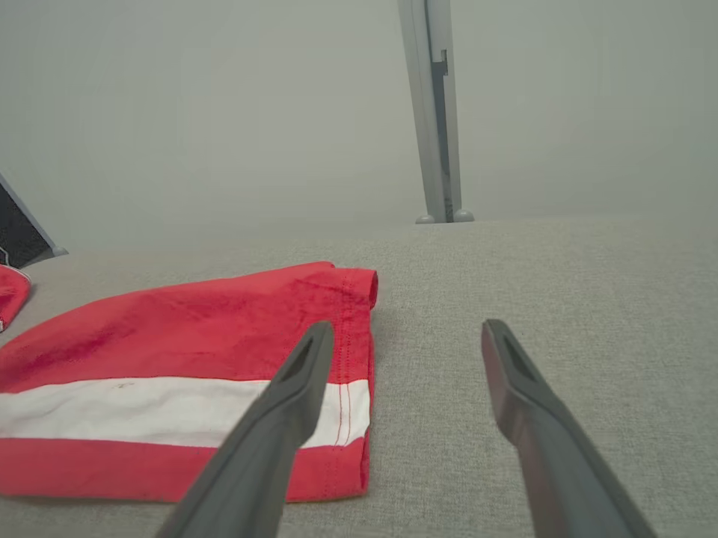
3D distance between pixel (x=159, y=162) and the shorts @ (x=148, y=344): 65.8 cm
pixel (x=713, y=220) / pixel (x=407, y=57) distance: 46.5 cm
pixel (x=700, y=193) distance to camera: 56.1 cm
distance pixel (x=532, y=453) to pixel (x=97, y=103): 92.2 cm
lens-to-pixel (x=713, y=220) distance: 31.5 cm
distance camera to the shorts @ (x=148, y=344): 24.6 cm
